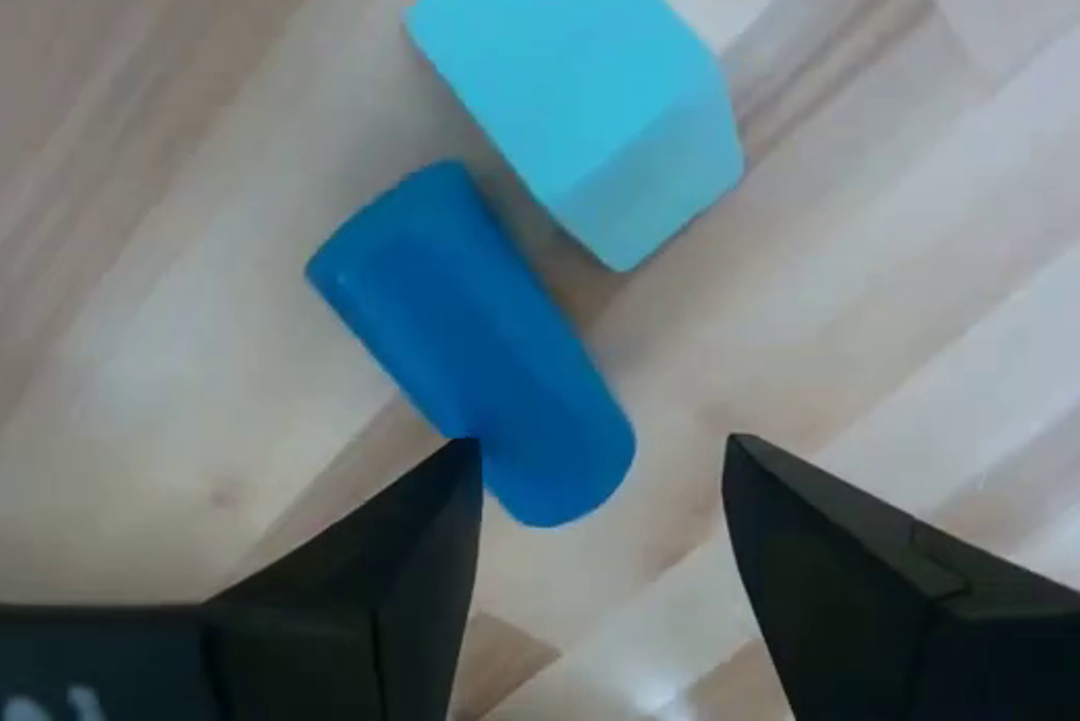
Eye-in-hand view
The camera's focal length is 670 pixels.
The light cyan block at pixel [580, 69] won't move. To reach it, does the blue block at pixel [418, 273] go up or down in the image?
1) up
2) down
1
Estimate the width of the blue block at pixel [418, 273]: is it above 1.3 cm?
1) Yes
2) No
1
